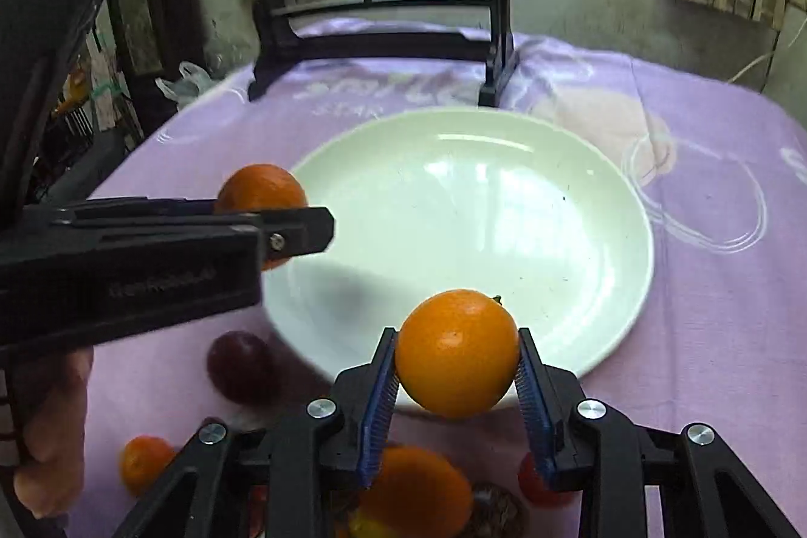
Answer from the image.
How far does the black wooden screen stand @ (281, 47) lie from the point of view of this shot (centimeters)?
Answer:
Roughly 45.9cm.
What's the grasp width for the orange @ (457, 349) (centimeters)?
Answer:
I'd say 3.5cm.
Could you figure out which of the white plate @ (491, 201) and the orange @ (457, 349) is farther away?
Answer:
It's the white plate.
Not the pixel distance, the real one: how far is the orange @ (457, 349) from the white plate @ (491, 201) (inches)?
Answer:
I'd say 7.3in.
